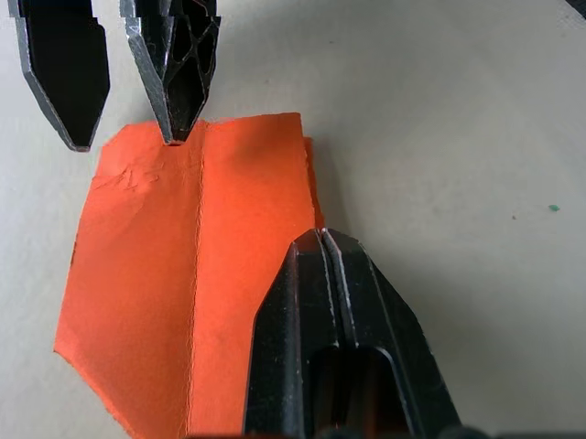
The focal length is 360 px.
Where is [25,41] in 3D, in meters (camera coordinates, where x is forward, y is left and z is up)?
(0.111, 0.084, 0.055)

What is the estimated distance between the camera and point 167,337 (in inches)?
3.69

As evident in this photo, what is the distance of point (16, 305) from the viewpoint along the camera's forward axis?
0.127m

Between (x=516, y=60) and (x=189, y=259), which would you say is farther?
(x=516, y=60)

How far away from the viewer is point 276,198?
11.1 centimetres

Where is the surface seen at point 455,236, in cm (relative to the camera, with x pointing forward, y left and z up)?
(11.9, -5.4, -0.6)

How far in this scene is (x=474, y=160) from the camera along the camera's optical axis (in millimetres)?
131

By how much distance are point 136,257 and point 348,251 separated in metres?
0.067

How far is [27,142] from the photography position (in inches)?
6.57

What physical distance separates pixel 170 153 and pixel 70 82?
1.54 inches

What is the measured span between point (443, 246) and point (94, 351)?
0.354 ft

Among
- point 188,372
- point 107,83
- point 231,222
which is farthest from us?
point 107,83

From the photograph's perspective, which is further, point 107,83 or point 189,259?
point 107,83

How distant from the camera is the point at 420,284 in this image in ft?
0.371

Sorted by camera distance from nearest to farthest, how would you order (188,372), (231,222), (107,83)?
(188,372) < (231,222) < (107,83)

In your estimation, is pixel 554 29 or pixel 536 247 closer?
pixel 536 247

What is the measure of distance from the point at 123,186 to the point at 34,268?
5.0cm

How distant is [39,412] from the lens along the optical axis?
0.355ft

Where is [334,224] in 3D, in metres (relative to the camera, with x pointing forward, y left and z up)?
(0.126, -0.015, -0.002)

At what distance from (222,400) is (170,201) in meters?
0.064

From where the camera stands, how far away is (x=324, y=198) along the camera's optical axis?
5.17 inches

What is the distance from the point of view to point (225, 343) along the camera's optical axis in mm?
91

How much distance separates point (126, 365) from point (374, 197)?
0.305ft
